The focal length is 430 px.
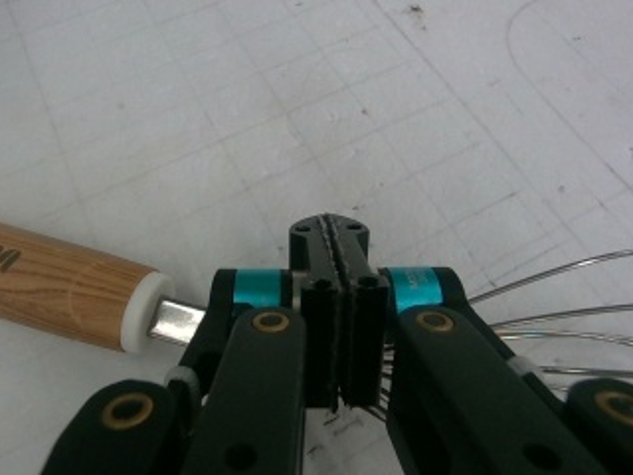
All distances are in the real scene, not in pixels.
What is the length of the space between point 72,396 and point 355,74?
13.2 centimetres

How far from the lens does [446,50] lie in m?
0.157

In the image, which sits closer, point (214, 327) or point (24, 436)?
point (214, 327)

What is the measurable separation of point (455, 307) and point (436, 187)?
67 mm

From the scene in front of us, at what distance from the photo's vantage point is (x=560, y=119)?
0.147m

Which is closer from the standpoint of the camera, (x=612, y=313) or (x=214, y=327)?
(x=214, y=327)

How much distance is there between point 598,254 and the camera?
129 millimetres

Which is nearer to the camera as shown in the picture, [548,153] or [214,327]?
[214,327]

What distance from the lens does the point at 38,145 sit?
5.22 inches

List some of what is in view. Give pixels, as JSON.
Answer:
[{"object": "wires", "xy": [592, 311]}]

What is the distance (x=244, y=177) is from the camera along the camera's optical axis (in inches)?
5.21

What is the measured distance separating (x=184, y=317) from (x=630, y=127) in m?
0.151

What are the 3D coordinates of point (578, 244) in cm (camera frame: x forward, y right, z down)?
(13.0, 7.5, 0.2)

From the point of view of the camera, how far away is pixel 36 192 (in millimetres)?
126

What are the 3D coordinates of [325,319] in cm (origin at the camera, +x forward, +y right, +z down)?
(7.3, 0.1, 1.4)

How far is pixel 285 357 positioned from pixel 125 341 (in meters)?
0.055

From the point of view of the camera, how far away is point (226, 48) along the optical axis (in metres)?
0.152

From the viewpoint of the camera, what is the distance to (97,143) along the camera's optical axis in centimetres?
13.4
